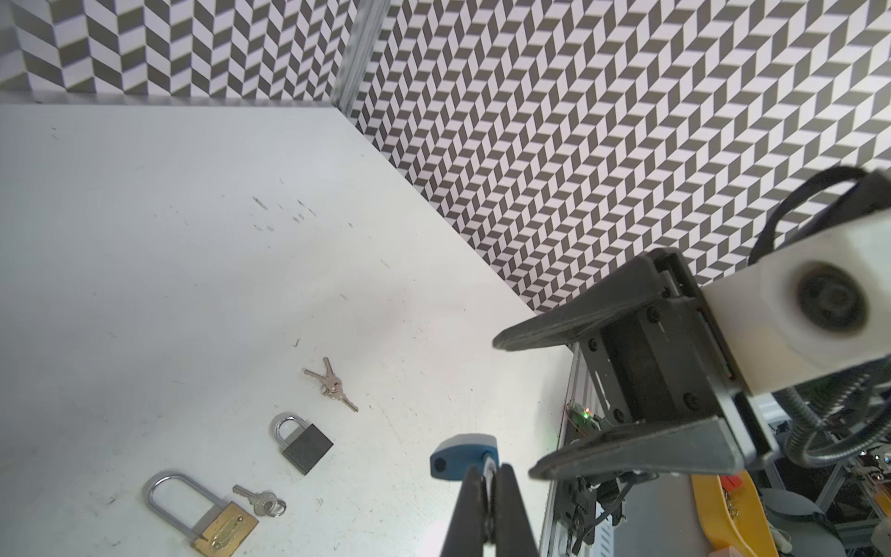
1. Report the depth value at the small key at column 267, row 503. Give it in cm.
25.4cm
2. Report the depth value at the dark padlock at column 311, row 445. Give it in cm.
28.5cm
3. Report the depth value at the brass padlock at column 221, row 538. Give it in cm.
22.4cm
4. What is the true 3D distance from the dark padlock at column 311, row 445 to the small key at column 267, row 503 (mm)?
48mm
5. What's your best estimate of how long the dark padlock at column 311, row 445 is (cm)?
5.3cm
